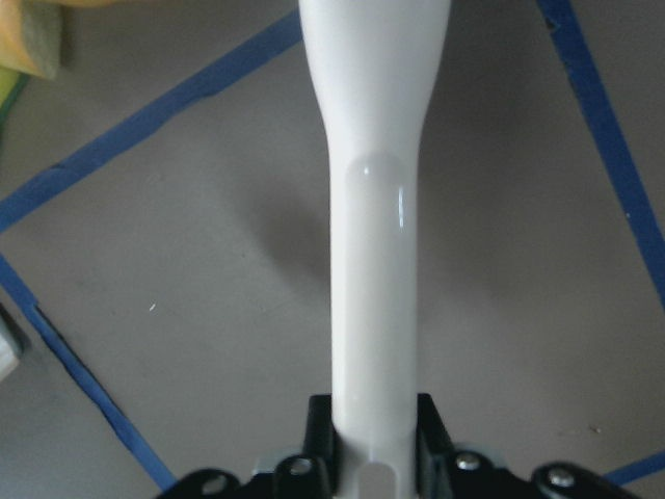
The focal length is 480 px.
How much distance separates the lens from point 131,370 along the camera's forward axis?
21.3cm

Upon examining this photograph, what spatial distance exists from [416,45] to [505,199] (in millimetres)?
84

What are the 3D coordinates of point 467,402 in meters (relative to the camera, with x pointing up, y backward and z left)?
(-0.069, -0.212, -0.057)

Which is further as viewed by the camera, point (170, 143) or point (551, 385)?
point (551, 385)

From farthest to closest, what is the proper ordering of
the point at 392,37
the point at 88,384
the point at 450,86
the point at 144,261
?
the point at 88,384, the point at 144,261, the point at 450,86, the point at 392,37

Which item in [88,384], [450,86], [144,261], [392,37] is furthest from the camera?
[88,384]

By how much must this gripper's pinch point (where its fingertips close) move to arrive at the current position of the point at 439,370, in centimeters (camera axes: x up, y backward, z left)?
(0.6, -4.9, -3.3)

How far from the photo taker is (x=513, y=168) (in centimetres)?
18.1

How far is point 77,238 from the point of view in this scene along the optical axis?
194 mm

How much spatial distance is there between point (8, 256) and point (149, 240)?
0.062m

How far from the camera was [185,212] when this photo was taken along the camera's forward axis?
19.0 cm

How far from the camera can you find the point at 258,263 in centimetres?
19.6

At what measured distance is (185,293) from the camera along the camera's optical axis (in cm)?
20.1

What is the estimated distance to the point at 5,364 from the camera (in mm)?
214

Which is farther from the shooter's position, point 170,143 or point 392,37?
point 170,143

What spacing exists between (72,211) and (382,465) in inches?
6.00

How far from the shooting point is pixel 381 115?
12.1 cm

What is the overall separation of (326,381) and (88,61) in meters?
0.158

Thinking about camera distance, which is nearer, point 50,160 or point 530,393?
point 50,160

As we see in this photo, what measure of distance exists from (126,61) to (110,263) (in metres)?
0.080

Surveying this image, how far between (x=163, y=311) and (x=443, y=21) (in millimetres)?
155

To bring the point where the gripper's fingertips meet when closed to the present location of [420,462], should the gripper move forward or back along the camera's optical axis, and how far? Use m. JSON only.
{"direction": "back", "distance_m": 0.025}

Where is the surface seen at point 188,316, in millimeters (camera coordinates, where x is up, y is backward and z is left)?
(-30, -204, 64)

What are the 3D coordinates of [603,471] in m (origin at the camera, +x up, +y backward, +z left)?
(-0.104, -0.221, -0.122)

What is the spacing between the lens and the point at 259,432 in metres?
0.221

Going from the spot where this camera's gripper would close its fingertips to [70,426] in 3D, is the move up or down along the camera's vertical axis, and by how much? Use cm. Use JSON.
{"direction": "down", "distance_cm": 2.4}

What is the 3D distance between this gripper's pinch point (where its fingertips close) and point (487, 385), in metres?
0.074
